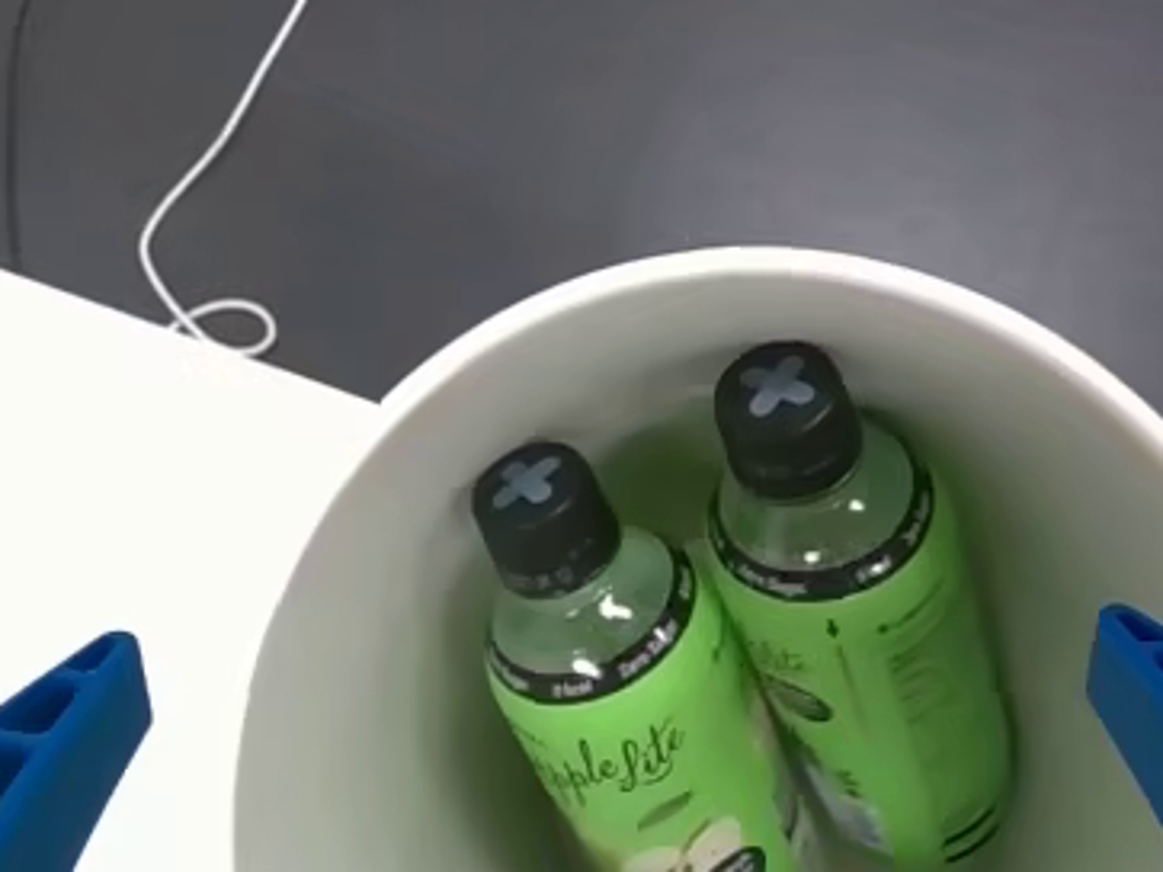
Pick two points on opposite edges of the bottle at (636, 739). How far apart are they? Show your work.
Actual size ~ 5.9 cm
Edge pixels: (546, 785), (752, 682)
Size in the image = sqrt((752 - 546)**2 + (785 - 682)**2) = 230 px
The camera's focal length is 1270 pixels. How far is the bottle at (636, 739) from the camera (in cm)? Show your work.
Depth = focal length * actual size / size in the image = 1270 * 5.9 / 230 = 32.6 cm
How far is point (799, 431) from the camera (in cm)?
27.9
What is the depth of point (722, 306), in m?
0.276
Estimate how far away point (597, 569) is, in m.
0.297
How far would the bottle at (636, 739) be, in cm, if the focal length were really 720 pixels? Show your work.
Depth = focal length * actual size / size in the image = 720 * 5.9 / 230 = 18.5 cm
